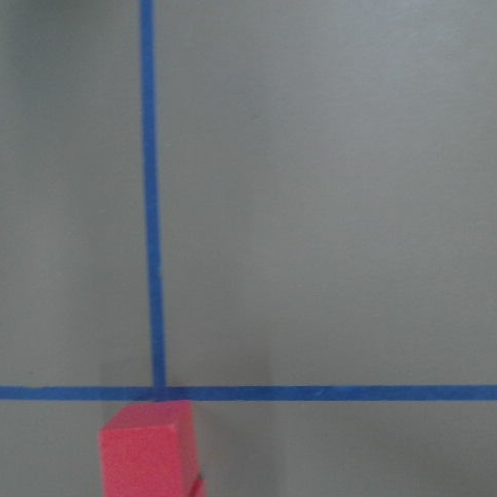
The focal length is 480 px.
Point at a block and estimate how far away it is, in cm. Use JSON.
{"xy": [149, 439], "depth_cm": 28.9}
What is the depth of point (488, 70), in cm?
30.5
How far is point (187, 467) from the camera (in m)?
0.303
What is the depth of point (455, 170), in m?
0.308
